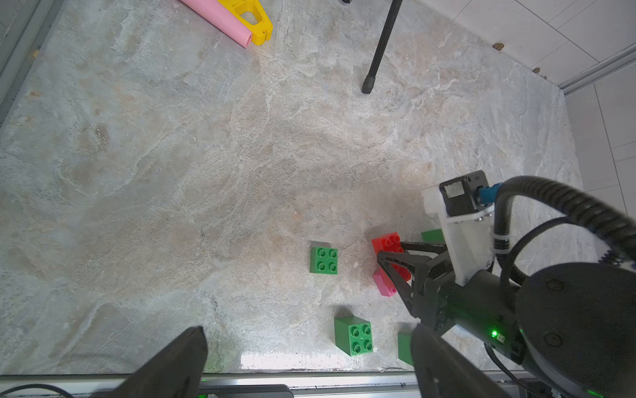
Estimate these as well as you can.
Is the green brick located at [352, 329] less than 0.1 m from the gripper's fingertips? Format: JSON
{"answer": false}
